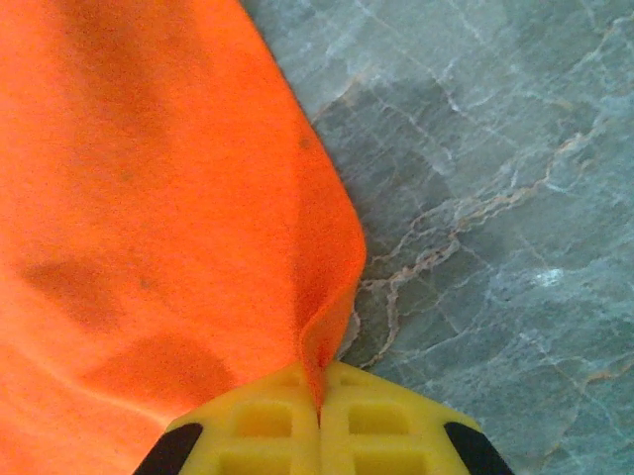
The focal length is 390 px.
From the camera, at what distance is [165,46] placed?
80mm

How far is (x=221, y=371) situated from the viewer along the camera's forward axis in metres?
0.097

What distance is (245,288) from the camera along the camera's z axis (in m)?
0.090

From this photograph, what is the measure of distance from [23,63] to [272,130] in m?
0.057

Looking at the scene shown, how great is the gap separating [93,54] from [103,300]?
0.185 feet

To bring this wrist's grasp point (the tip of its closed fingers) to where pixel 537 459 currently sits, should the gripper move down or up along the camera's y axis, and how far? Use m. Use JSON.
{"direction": "down", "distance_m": 0.019}

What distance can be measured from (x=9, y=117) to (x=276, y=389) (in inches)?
3.34

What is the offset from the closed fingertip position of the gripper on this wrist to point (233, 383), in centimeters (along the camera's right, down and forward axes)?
(-2.3, 0.3, 0.4)

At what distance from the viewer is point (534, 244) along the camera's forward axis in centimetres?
8.0

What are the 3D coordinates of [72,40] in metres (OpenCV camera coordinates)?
(-0.053, -0.041, 0.081)

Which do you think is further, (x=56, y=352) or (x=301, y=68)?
(x=56, y=352)

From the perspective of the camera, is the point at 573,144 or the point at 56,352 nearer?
the point at 573,144

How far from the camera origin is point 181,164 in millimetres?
85

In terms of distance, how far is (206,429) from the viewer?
6.2cm

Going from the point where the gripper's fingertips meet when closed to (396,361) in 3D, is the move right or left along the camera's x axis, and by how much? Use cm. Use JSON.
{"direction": "right", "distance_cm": 1.8}

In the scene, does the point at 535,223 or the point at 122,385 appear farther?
the point at 122,385

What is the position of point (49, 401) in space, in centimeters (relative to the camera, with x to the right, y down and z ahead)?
(-7.7, 4.7, 10.8)

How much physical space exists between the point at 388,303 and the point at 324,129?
0.136 feet

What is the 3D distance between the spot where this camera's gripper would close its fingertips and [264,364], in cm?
1.5

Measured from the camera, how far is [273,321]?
0.091 meters

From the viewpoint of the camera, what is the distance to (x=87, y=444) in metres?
0.112

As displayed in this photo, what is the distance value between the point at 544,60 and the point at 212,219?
2.91 inches

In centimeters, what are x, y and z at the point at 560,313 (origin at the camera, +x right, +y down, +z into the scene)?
(5.2, 1.7, 8.3)

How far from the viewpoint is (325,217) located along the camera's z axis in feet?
0.275
